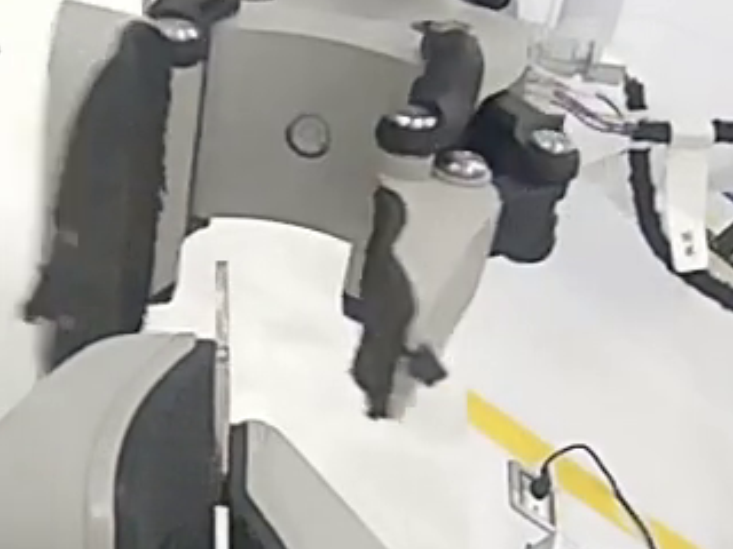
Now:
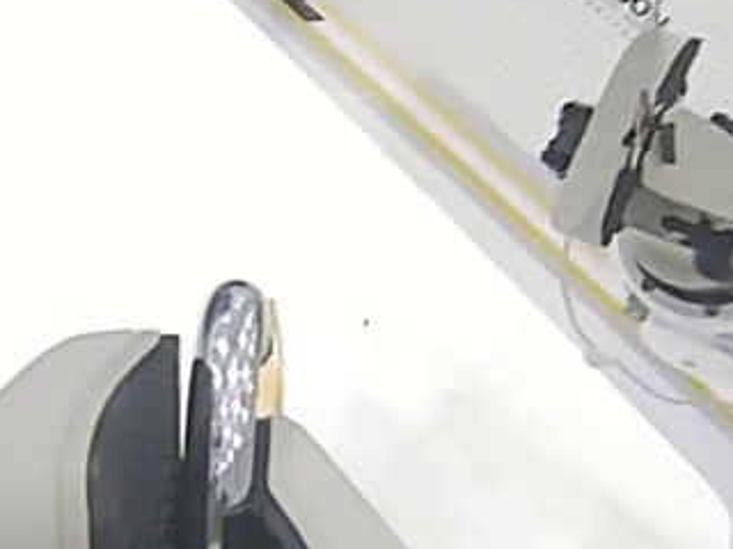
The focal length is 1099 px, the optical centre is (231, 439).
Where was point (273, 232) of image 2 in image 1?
out of view
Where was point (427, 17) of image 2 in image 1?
out of view
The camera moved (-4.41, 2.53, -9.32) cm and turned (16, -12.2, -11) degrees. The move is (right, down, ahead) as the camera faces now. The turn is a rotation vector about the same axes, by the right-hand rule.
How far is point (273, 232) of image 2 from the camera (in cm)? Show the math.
Match in image 1: out of view, so can't triangulate
Depth by eye: about 59.2 cm
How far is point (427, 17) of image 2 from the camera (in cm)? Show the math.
Match in image 1: out of view, so can't triangulate
Depth by eye: about 305.3 cm
